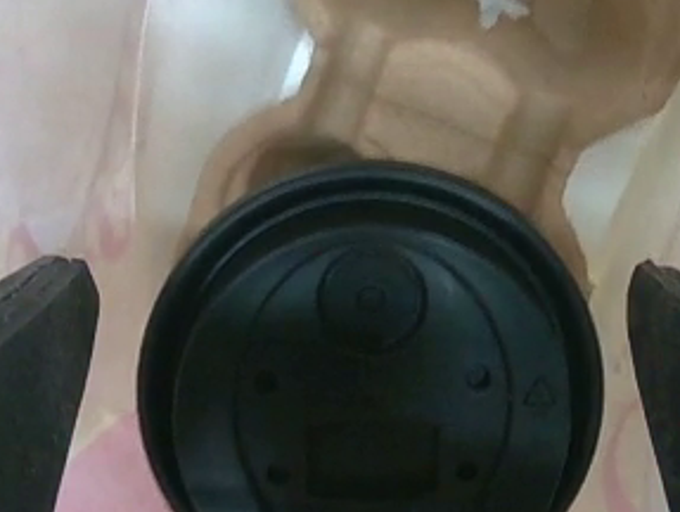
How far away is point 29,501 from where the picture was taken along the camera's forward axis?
12.8cm

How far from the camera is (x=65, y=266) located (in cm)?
14.2

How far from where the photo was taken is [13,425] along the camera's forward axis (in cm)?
12.1

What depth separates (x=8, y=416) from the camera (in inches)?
4.68
